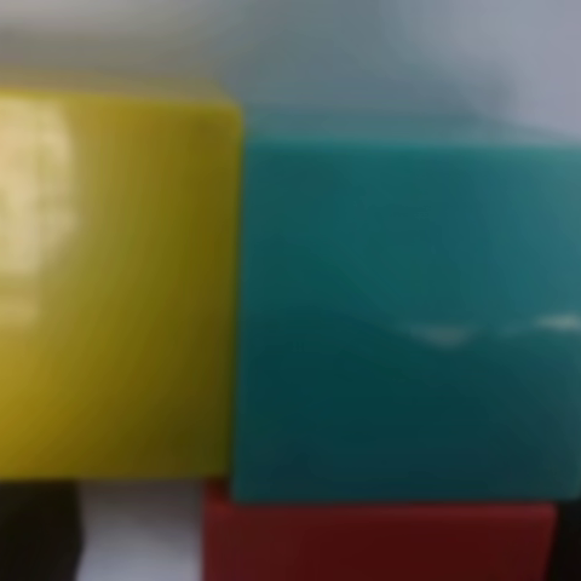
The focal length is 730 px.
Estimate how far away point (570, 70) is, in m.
0.114
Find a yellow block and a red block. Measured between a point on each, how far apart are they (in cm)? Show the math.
Yellow block: at (51, 280), depth ≈ 8.1 cm
Red block: at (378, 539), depth ≈ 9.2 cm
Difference in the image plane ≈ 5.0 cm
Depth difference = 9.2 − 8.1 = 1.1 cm
Distance = √(difference in the image plane² + depth difference²) = √(5.0² + 1.1²) = 5.1 cm
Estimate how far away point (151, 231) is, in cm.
8.0
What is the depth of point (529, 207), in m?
0.080
